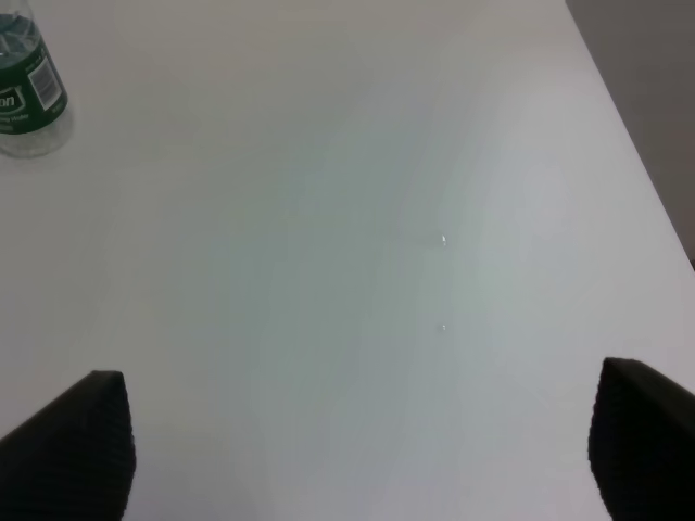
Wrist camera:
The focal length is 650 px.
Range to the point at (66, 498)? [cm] Somewhere near 9.3 cm.
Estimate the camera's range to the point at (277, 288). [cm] About 40.7 cm from the camera.
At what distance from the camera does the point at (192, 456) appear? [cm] It's roughly 34.7 cm from the lens.
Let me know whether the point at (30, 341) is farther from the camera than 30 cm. Yes
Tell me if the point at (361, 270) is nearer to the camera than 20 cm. No
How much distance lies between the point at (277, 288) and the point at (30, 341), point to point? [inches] 5.7 in
